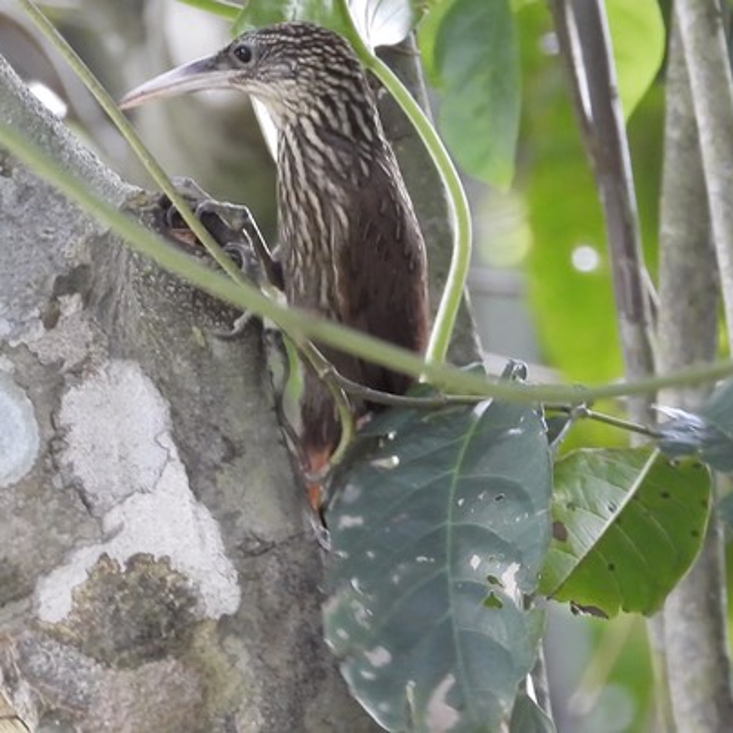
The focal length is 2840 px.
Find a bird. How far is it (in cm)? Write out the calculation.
Location: (327, 207)
Edge pixels: (280, 26), (320, 508)
Span in the image = sqrt((320 - 280)**2 + (508 - 26)**2) = 484 px
True span ~ 20.4 cm
Distance = focal length * true span / span in the image = 2840 * 20.4 / 484 = 119.7 cm
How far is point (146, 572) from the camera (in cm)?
86.0
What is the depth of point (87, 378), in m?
0.877
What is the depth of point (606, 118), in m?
1.146
